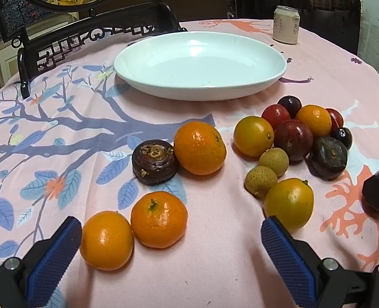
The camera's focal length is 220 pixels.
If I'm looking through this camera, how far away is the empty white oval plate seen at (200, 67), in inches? 13.1
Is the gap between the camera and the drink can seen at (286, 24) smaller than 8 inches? nope
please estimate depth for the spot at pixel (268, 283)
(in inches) 4.6
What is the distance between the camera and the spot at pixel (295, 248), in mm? 80
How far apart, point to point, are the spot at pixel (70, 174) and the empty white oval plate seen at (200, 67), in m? 0.251
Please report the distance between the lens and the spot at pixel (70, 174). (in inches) 7.4
